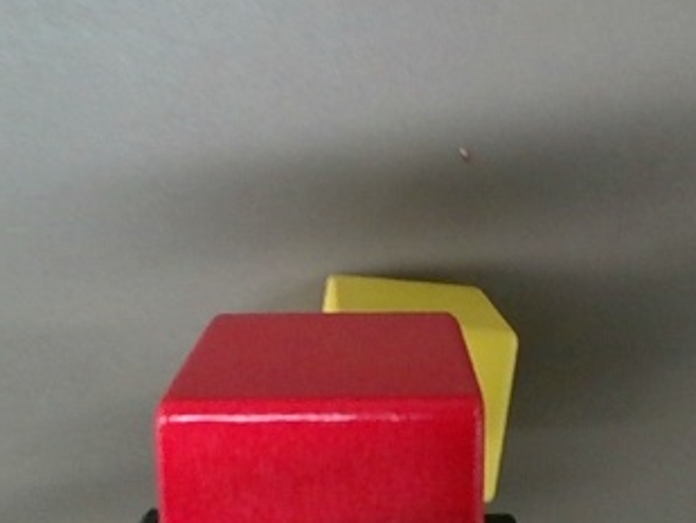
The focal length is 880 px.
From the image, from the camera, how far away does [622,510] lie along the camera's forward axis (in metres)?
0.301

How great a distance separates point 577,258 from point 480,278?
0.105ft

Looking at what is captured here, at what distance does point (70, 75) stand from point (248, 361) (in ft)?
0.449

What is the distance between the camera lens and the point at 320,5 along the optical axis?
254 millimetres

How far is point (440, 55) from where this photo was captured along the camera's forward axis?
0.259m

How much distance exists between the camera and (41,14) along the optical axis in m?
0.250

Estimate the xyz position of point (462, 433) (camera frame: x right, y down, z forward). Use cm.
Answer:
(1.8, 2.7, 13.6)

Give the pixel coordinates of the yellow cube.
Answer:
[474,334]

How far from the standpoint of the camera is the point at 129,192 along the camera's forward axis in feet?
0.865

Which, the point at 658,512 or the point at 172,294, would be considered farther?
the point at 658,512

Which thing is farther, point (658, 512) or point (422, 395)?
point (658, 512)

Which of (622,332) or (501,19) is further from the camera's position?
(622,332)

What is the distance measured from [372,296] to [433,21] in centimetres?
8.4

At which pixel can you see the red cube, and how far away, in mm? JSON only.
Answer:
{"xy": [314, 501], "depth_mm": 138}

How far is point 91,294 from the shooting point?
27.0 centimetres

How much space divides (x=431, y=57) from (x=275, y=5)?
4.8 cm

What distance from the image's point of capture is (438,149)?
266 mm

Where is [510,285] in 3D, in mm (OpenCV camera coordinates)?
(52, 7, 278)

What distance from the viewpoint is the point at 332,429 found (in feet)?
0.445
